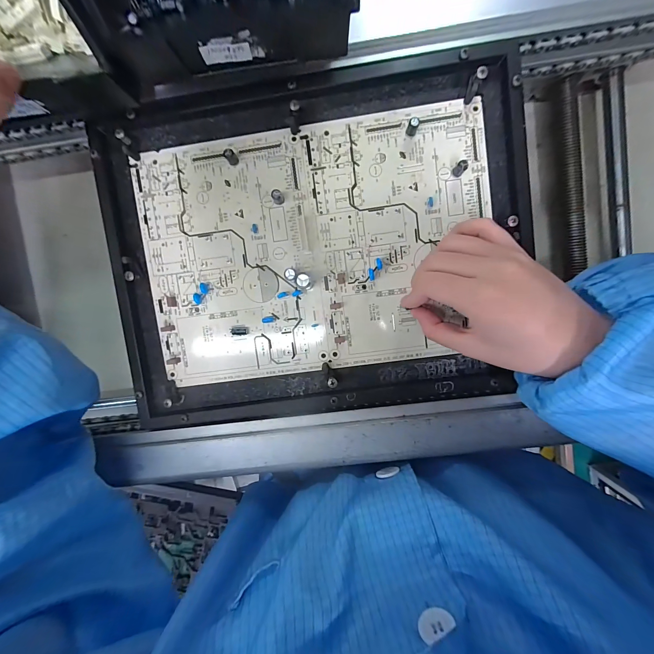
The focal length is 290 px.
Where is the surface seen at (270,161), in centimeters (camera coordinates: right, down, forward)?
(-4.6, -13.5, 23.6)

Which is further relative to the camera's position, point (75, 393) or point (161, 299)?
point (161, 299)

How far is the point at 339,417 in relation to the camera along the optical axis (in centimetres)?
24.5

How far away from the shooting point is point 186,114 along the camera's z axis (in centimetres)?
23.7

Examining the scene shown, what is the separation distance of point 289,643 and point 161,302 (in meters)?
0.244

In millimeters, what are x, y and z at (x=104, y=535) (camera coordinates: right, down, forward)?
(-174, 164, 226)

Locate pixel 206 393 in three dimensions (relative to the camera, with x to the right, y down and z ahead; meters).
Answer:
(-0.107, 0.059, 0.255)

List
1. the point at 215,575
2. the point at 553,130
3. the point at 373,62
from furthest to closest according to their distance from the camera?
the point at 553,130, the point at 373,62, the point at 215,575

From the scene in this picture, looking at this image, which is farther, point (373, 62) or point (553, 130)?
point (553, 130)

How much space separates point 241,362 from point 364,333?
0.355ft

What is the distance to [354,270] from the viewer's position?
240 mm

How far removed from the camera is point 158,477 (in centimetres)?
24.9

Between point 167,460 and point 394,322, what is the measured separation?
0.227m

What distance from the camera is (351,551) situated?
0.617 feet

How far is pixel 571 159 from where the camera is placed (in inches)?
11.44

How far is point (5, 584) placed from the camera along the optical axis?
172 mm

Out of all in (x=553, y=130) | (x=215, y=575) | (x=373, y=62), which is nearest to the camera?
(x=215, y=575)

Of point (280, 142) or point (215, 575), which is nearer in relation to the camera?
point (215, 575)

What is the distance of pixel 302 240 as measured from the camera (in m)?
0.236

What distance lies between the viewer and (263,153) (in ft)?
0.773

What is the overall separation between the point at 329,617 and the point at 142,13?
0.387m

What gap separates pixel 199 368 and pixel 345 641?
206mm

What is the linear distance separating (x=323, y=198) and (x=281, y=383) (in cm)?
15.9
